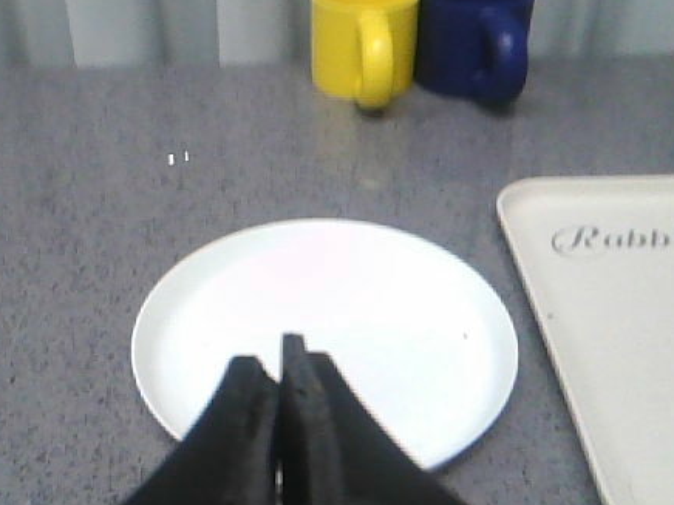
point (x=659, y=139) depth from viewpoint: 569 millimeters.
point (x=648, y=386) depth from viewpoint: 371 millimeters.
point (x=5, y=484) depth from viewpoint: 324 millimeters.
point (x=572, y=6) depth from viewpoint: 689 millimeters.
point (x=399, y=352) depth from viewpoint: 391 millimeters.
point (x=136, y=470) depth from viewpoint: 332 millimeters.
